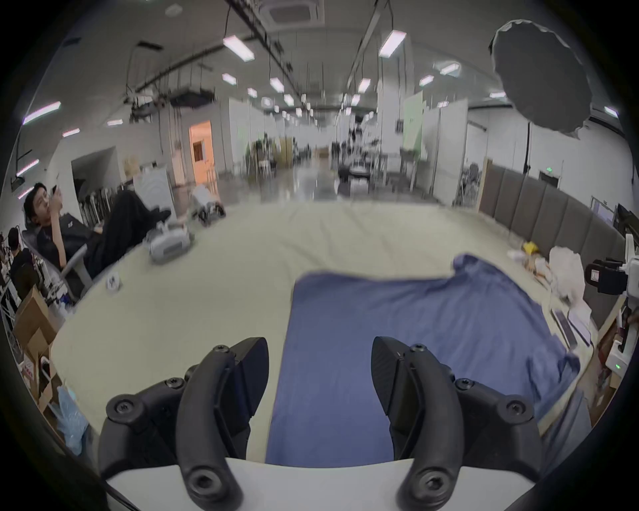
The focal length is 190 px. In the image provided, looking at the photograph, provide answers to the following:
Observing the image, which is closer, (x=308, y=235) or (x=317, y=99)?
(x=308, y=235)

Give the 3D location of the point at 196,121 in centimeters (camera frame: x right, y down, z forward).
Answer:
(-451.8, -492.3, 472.5)

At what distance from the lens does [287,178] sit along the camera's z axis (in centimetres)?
480.9

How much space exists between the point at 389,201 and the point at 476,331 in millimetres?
2860

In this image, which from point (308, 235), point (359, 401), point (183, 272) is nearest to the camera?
point (359, 401)

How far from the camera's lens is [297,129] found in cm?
564.1

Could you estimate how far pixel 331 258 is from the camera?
1.747 feet

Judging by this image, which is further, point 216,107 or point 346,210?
point 216,107

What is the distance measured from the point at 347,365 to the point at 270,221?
663 millimetres

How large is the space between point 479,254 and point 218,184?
6270mm

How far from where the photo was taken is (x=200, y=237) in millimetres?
678

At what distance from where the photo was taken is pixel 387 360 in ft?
0.29

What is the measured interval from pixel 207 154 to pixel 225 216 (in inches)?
265.70

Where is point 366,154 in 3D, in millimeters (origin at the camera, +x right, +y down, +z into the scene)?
(1050, -2291, 3786)

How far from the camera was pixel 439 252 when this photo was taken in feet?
1.82

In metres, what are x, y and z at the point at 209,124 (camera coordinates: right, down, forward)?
(-3.931, -4.707, 4.894)

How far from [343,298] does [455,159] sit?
9.989 ft

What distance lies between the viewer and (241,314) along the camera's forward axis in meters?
0.35

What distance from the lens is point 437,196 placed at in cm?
287.4

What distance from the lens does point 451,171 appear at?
7.554 feet

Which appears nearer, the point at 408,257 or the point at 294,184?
the point at 408,257

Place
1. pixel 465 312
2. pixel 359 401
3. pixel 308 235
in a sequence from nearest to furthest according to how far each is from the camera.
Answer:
pixel 359 401 < pixel 465 312 < pixel 308 235

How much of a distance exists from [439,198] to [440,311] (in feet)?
10.63
